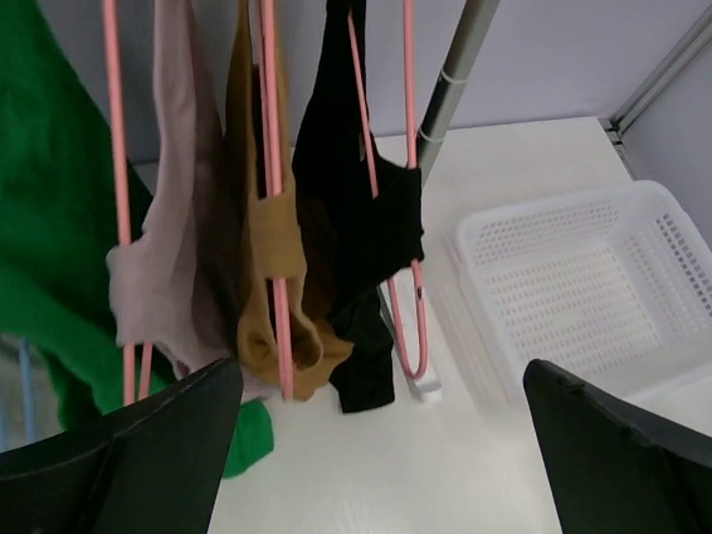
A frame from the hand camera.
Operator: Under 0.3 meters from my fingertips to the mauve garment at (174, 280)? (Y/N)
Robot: Y
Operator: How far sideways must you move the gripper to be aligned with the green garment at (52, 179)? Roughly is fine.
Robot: Left by 0.19 meters
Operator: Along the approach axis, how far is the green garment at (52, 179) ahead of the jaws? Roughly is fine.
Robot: 0.14 meters
